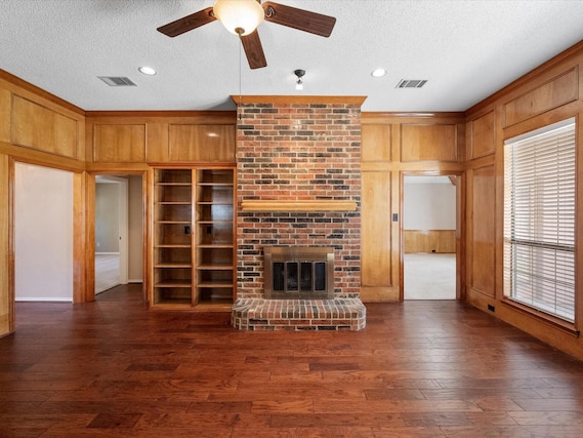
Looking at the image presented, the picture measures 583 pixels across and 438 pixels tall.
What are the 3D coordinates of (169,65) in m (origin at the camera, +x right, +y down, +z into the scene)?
(-1.21, -1.53, 3.04)

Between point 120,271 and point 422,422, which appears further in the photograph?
point 120,271

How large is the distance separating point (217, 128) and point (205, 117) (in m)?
0.23

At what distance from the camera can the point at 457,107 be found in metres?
4.13

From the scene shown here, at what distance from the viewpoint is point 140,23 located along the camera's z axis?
239 cm

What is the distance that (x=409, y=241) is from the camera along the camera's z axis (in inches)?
377

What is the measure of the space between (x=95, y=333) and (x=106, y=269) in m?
4.42

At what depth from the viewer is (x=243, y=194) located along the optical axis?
386cm

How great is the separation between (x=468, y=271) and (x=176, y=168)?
4.49 m

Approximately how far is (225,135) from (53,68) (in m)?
1.93

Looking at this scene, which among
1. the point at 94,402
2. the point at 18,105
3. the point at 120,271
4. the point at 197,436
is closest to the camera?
the point at 197,436

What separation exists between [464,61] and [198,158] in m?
3.43

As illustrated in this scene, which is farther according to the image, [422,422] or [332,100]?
[332,100]

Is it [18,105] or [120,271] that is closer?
[18,105]

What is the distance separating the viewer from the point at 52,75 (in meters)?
3.30

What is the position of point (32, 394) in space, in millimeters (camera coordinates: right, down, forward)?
(-1861, 1261, 2240)

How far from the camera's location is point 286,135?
3841mm

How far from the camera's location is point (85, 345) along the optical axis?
305cm

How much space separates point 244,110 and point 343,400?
10.9 ft

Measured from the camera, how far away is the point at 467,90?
11.7 feet

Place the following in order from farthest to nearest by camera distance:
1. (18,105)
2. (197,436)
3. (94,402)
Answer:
(18,105) > (94,402) > (197,436)

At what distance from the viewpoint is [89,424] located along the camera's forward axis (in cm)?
191

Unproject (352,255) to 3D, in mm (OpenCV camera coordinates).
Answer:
(795, 473, 3828)
